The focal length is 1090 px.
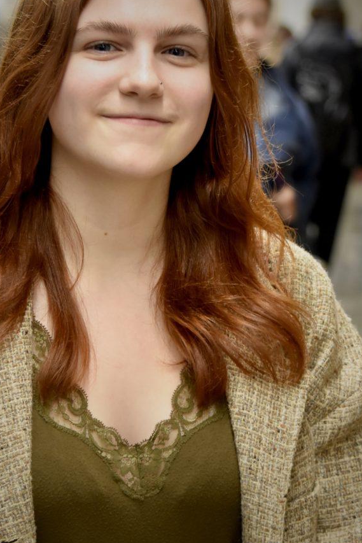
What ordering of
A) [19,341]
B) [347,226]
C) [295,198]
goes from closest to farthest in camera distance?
[19,341] < [295,198] < [347,226]

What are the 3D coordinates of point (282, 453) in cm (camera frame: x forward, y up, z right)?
(137, -23, 13)

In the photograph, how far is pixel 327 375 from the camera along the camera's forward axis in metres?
1.45

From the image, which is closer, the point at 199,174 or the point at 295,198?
the point at 199,174

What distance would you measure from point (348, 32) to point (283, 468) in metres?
5.67

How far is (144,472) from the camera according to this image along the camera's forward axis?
134 cm

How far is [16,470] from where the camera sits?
129cm

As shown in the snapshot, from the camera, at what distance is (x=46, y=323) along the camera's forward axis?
4.67ft

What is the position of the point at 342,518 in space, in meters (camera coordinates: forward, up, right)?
(1.45, -0.33, 0.21)

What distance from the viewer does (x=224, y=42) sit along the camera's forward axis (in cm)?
143

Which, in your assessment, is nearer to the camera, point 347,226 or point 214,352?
point 214,352

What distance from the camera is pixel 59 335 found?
139 cm

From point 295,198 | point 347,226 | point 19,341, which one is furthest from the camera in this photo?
point 347,226

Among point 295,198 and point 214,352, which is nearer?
point 214,352

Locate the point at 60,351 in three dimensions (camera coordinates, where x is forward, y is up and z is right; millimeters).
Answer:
(1376, -102, -153)

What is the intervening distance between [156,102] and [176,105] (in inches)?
1.3

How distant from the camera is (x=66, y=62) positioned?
1355mm

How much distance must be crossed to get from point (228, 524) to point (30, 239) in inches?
17.9

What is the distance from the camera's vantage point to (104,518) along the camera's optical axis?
4.36ft

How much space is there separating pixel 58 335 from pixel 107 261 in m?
0.14

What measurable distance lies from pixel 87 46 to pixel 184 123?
0.15 meters

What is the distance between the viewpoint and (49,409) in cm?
136

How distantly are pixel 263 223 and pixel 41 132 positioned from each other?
0.35 m
